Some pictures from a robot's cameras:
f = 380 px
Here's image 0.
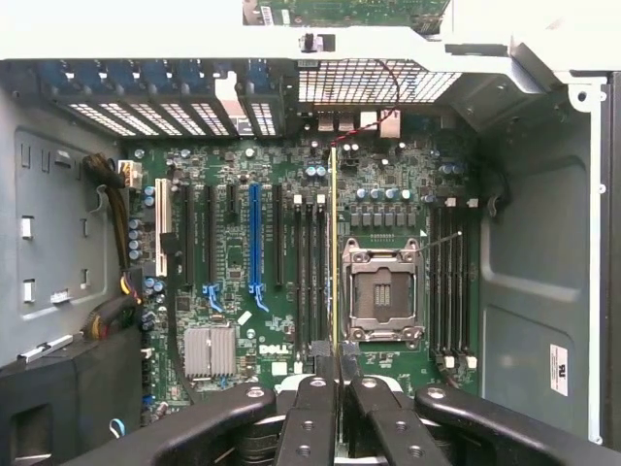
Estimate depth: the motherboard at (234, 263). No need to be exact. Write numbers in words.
thirty-five centimetres
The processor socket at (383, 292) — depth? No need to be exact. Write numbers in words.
thirty-five centimetres
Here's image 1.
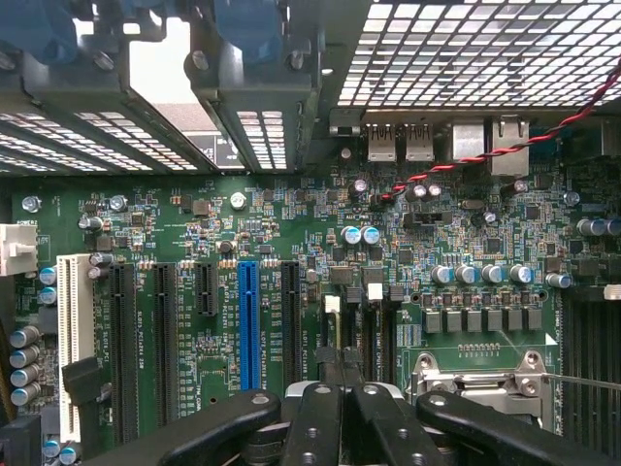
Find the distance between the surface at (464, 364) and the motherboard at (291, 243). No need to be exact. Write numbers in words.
eleven centimetres
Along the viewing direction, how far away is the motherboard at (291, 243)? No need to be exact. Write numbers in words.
nineteen centimetres
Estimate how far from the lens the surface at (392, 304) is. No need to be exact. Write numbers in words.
eighteen centimetres
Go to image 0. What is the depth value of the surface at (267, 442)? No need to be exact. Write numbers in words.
ten centimetres
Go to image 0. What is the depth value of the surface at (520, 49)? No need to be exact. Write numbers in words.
twenty-one centimetres
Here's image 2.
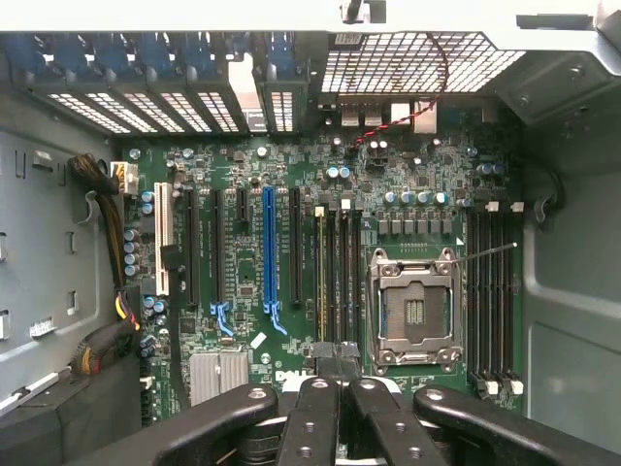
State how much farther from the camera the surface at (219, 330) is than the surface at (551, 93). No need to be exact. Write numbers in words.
eight centimetres
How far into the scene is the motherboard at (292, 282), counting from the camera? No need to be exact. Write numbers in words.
thirty centimetres
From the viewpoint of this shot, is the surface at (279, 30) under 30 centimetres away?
yes
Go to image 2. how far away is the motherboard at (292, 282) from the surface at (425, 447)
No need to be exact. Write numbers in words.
twenty-three centimetres
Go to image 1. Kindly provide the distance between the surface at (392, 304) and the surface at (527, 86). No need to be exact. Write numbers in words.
ten centimetres
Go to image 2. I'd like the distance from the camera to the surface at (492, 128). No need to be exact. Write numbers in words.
thirty-one centimetres
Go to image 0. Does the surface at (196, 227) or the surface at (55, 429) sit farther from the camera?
the surface at (196, 227)
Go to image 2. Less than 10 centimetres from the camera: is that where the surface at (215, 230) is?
no
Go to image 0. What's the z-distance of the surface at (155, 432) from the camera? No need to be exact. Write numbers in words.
eight centimetres
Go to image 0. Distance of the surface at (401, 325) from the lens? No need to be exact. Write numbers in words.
thirty-five centimetres
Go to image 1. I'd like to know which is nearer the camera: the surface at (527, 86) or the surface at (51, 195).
the surface at (527, 86)
